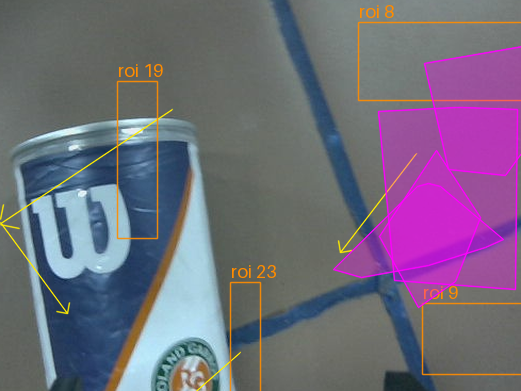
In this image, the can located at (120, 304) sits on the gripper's left.
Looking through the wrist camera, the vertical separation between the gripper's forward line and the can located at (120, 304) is 0.02 m up.
